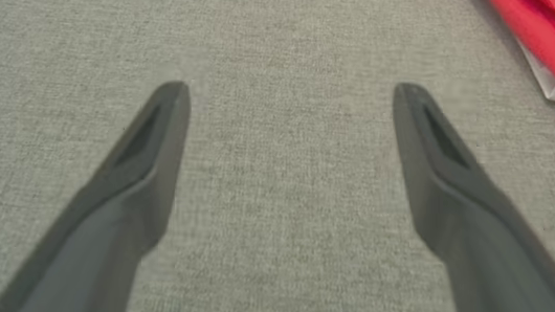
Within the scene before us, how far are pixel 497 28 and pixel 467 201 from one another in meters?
0.194

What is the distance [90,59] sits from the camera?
0.691ft

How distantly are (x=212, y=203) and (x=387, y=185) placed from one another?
6.1cm

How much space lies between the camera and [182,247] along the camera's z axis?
16.5 centimetres

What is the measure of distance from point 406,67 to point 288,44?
5.3 cm

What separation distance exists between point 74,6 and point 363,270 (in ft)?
0.569

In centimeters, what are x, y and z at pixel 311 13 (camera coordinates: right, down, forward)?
(1.7, -6.9, 24.2)

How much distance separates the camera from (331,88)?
0.211 meters

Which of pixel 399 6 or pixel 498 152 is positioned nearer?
pixel 498 152

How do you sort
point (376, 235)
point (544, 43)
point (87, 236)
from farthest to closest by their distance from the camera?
1. point (544, 43)
2. point (376, 235)
3. point (87, 236)

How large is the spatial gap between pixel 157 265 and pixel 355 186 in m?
0.071

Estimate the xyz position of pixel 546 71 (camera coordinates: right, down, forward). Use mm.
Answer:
(120, -37, 224)

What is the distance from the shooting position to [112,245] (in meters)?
0.077

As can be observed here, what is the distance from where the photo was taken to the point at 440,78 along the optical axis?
219 millimetres

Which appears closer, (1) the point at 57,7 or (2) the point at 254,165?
(2) the point at 254,165

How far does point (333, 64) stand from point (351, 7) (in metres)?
0.044

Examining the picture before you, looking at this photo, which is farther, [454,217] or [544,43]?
[544,43]

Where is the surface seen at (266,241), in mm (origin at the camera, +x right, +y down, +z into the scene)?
(-3, 26, 168)

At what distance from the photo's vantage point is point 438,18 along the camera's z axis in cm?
24.8

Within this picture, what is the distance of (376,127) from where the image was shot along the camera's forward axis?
0.200m

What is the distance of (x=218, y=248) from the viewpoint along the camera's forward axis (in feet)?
0.545

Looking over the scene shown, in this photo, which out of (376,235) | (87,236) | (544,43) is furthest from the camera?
(544,43)

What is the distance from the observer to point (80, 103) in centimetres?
19.6
